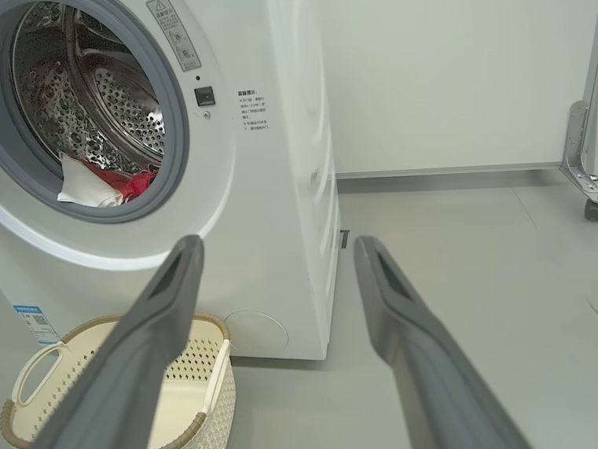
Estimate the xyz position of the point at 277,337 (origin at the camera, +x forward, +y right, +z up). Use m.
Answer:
(0.533, -0.031, -0.152)

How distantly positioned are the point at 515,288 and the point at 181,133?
567mm

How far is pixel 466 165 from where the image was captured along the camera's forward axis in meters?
0.918

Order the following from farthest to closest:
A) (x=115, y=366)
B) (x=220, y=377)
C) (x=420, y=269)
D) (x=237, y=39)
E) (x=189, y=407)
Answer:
1. (x=420, y=269)
2. (x=189, y=407)
3. (x=220, y=377)
4. (x=237, y=39)
5. (x=115, y=366)

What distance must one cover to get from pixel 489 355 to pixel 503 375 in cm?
3.4

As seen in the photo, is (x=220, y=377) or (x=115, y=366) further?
(x=220, y=377)

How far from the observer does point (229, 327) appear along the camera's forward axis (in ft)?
1.760

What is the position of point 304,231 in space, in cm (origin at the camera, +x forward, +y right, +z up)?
(43.9, 0.5, -0.7)

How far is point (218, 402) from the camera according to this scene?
1.393ft

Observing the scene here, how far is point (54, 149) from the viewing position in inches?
20.95

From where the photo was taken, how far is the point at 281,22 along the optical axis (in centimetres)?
35.6

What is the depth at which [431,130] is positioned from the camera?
89.1cm

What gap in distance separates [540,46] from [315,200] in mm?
607

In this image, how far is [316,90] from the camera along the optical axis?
56.7 centimetres

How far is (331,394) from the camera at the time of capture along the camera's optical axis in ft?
1.734

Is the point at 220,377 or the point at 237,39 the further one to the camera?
the point at 220,377

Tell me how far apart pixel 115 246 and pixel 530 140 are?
85.4 centimetres

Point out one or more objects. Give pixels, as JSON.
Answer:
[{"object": "steel drum", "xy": [107, 94]}]
